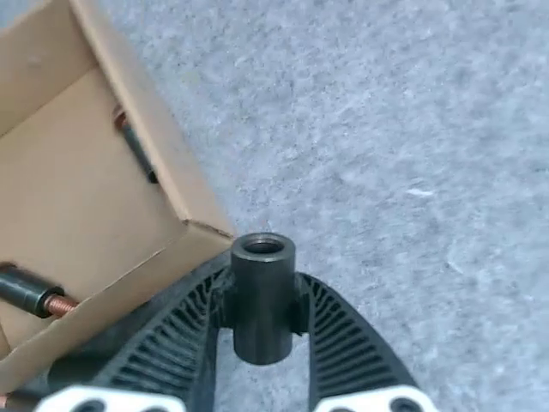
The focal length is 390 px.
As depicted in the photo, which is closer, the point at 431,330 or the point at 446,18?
the point at 431,330

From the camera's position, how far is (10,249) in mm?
231

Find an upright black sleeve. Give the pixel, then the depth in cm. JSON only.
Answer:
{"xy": [262, 318], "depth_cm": 11.3}

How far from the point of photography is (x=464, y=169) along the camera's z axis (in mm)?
181

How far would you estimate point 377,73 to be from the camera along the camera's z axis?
0.201 m

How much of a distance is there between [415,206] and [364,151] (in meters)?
0.037

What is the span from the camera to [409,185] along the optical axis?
185 millimetres

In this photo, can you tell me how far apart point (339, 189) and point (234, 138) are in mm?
65

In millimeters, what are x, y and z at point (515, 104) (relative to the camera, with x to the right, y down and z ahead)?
(108, -48, 181)

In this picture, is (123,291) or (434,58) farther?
(434,58)

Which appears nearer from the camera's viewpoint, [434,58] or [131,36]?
[434,58]

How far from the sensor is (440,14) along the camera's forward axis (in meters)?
0.199

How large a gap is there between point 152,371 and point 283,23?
0.198m

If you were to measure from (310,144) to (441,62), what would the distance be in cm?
7.6

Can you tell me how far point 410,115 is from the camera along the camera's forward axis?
0.629 ft

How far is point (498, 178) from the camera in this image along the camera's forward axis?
0.578 feet

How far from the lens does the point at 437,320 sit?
170 mm

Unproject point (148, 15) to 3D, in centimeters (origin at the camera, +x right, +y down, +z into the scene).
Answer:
(-8.6, -12.0, 24.5)
